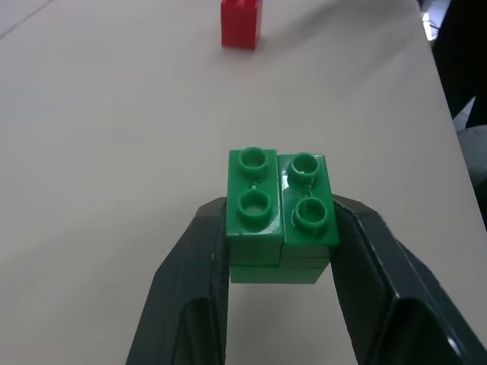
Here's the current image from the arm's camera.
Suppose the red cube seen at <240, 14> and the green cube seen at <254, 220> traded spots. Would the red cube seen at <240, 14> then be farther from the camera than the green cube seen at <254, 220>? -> no
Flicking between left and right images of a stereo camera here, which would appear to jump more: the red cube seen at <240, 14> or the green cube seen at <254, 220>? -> the green cube
